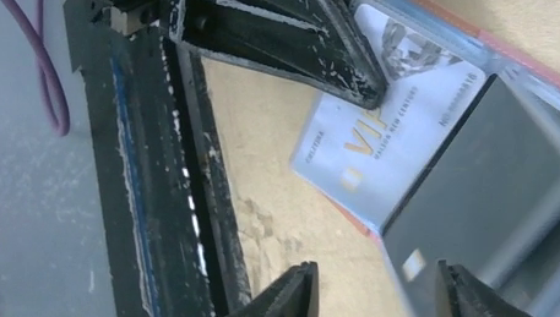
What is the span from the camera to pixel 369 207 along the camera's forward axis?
22.8 centimetres

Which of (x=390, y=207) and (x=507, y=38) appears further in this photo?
(x=390, y=207)

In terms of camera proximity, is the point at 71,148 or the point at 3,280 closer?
the point at 71,148

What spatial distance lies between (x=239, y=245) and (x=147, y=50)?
16.3 centimetres

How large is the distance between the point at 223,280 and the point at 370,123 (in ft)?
0.517

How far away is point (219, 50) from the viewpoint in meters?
0.211

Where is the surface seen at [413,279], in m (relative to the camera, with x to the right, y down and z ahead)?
(0.052, 0.047, 0.200)

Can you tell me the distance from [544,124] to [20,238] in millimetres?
523

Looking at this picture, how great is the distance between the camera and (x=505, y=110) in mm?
171

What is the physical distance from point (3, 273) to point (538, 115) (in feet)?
1.886

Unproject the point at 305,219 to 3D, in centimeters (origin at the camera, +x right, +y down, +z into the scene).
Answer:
(1.4, 3.1, 27.6)

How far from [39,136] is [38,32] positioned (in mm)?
95

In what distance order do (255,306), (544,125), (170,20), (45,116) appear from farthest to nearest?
(45,116), (170,20), (544,125), (255,306)

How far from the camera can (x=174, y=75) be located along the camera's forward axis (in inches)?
14.69

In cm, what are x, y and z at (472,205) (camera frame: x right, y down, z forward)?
(6.7, 1.6, 17.7)

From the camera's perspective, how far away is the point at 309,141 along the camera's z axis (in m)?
0.246

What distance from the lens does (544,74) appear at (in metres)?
0.180

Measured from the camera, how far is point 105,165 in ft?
1.405

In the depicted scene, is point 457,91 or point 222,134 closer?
point 457,91

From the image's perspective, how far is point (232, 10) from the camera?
20.6 centimetres

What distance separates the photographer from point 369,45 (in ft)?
0.651

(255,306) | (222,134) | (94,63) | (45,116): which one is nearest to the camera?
(255,306)

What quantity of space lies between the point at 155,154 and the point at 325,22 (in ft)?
0.720
